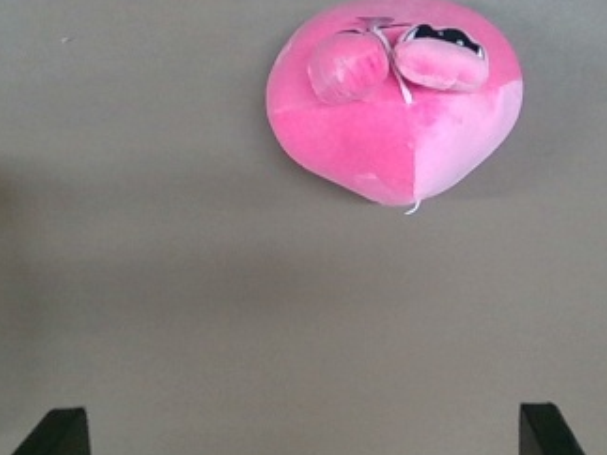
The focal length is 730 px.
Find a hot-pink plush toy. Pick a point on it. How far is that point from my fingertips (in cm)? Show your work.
Where the fingertips would meet: pixel (306, 416), depth ≈ 16.4 cm
Hot-pink plush toy: pixel (393, 91), depth ≈ 45.3 cm
Forward = object depth − fingertip depth = 45.3 − 16.4 = 28.9 cm
Right of the fingertips ≈ 3.5 cm
Down from the fingertips ≈ -9.7 cm
Total distance = √(forward² + right² + down²) = √(28.9² + 3.5² + (-9.7)²) = 30.7 cm
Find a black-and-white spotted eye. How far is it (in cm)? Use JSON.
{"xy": [455, 36], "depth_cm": 44.7}
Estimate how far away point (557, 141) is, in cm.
60.9
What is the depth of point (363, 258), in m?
0.626
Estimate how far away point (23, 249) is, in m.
0.635
